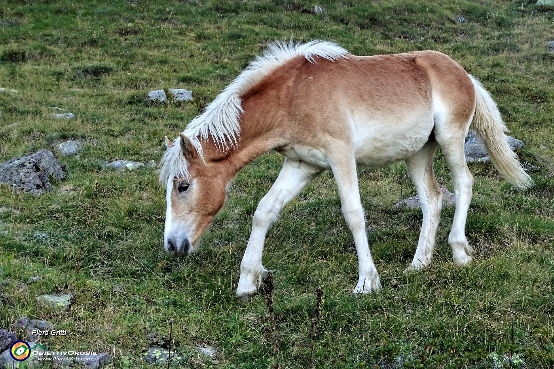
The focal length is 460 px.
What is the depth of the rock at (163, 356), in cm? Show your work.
Endpoints: (142, 356), (184, 356)
Actual size ~ 30.1 cm
Size in pixels = 184 - 142 = 42 px
Depth = focal length * actual size / size in pixels = 460 * 30.1 / 42 = 329.7 cm
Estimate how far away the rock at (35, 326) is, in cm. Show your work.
Endpoints: (16, 321), (55, 329)
Actual size ~ 29.8 cm
Size in pixels = sqrt((55 - 16)**2 + (329 - 321)**2) = 40 px
Depth = focal length * actual size / size in pixels = 460 * 29.8 / 40 = 342.7 cm
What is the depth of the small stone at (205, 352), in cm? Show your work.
Endpoints: (195, 347), (217, 354)
Actual size ~ 18.0 cm
Size in pixels = sqrt((217 - 195)**2 + (354 - 347)**2) = 23 px
Depth = focal length * actual size / size in pixels = 460 * 18.0 / 23 = 360.0 cm
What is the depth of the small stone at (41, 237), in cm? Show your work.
Endpoints: (33, 233), (47, 239)
Actual size ~ 16.8 cm
Size in pixels = sqrt((47 - 33)**2 + (239 - 233)**2) = 15 px
Depth = focal length * actual size / size in pixels = 460 * 16.8 / 15 = 515.2 cm
